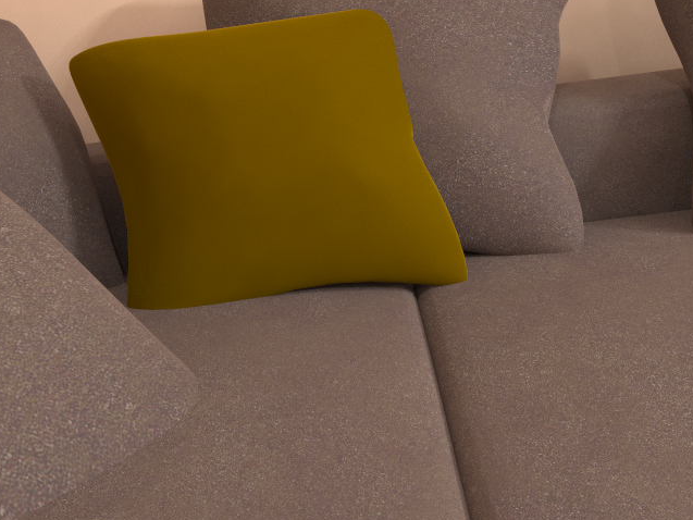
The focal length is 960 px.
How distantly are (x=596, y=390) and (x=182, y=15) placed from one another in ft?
4.56

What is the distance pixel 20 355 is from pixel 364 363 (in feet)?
1.48

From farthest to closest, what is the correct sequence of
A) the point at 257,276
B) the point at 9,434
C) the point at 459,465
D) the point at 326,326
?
the point at 257,276 > the point at 326,326 > the point at 459,465 > the point at 9,434

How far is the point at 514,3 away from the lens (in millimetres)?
1703

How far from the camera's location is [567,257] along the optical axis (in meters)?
1.60

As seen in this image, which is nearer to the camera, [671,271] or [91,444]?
[91,444]

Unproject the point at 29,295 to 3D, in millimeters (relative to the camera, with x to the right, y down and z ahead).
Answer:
(-362, 41, 1098)

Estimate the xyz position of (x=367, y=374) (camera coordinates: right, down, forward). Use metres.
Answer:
(0.03, 0.15, 1.26)

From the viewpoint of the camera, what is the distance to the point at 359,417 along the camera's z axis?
1.15 m

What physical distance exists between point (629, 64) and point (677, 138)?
0.47 m

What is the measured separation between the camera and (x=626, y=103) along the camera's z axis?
1.77 m

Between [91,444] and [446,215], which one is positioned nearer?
[91,444]

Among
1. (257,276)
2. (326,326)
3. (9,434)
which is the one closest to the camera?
(9,434)

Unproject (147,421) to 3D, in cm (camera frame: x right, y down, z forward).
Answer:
(-23, 19, 112)

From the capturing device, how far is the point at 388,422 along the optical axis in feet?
3.75

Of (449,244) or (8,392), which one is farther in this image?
(449,244)

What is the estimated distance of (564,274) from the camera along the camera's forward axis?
4.99 feet

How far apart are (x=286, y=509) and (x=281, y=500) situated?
0.05 ft

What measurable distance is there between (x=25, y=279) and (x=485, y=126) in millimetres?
834

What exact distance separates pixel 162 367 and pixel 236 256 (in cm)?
35

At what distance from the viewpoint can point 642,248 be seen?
159cm

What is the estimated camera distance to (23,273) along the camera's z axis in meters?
1.12

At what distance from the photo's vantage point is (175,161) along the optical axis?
1.53 metres
